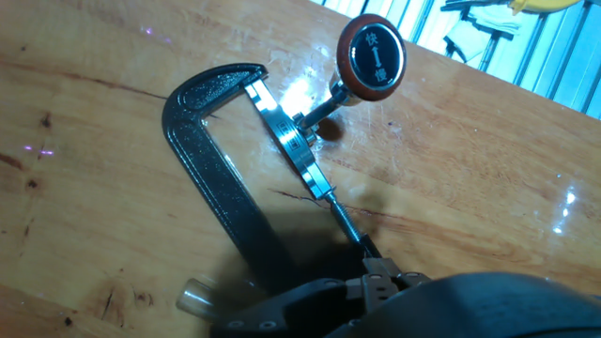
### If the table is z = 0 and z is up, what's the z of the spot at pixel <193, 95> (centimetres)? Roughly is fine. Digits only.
2

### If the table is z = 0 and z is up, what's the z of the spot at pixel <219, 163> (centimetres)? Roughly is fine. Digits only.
2

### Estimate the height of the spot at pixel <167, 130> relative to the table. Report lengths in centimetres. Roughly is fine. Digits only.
2

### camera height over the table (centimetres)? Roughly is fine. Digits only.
50

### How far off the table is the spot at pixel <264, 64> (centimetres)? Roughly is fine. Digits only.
0

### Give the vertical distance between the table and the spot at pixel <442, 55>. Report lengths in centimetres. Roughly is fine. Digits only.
0

